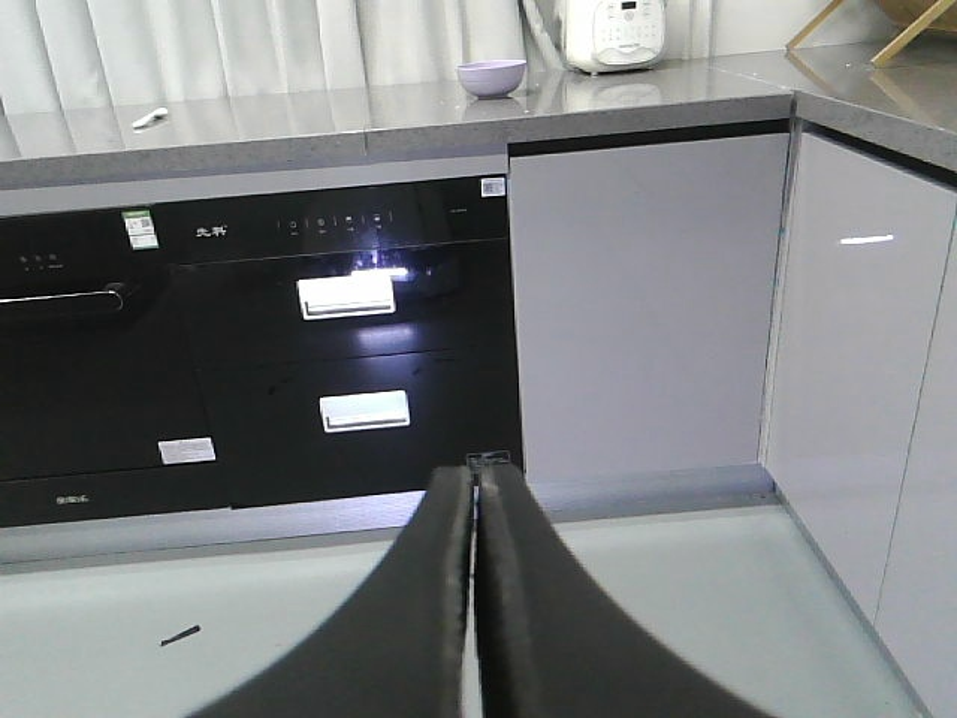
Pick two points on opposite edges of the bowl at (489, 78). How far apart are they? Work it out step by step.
Real size: about 11.7 cm
Edge pixels: (461, 81), (522, 76)
Size in pixels = sqrt((522 - 461)^2 + (81 - 76)^2) = 61 px
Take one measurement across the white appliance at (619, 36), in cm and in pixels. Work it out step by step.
Real size: about 20.2 cm
Edge pixels: (562, 36), (664, 36)
Size in pixels = 664 - 562 = 102 px
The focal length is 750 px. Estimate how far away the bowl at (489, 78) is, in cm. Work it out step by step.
Depth = focal length * real size / size in pixels = 750 * 11.7 / 61 = 143.9 cm
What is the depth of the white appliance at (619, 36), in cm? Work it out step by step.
Depth = focal length * real size / size in pixels = 750 * 20.2 / 102 = 148.5 cm
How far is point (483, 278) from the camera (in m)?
1.30
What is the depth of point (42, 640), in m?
1.36
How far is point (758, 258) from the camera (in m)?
1.32
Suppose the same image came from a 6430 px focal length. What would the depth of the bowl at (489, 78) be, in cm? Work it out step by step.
Depth = focal length * real size / size in pixels = 6430 * 11.7 / 61 = 1233.3 cm
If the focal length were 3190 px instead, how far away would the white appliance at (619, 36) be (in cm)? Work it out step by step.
Depth = focal length * real size / size in pixels = 3190 * 20.2 / 102 = 631.7 cm
